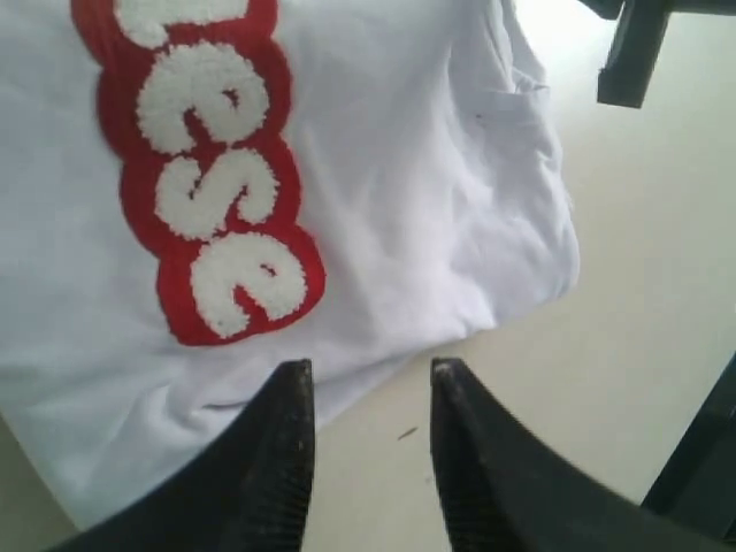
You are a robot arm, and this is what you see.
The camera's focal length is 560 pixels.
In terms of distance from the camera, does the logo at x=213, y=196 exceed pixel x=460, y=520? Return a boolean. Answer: True
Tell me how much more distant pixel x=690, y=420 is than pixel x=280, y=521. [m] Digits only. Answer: 0.431
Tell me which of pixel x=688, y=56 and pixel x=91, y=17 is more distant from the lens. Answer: pixel x=688, y=56
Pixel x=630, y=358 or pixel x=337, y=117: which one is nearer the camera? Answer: pixel x=337, y=117
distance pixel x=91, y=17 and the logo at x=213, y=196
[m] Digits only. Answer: 0.069
